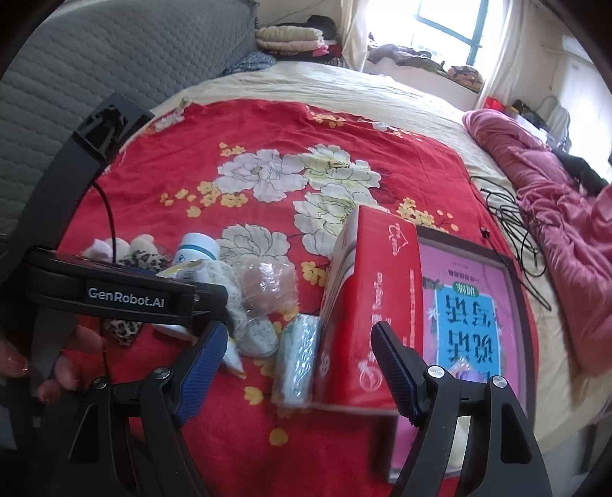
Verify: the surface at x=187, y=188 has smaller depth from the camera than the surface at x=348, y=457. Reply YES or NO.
NO
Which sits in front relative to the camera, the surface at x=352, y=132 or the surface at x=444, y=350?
That's the surface at x=444, y=350.
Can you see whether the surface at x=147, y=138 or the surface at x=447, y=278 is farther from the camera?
The surface at x=147, y=138 lies farther out.
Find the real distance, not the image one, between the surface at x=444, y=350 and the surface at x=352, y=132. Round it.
Close to 50 centimeters.
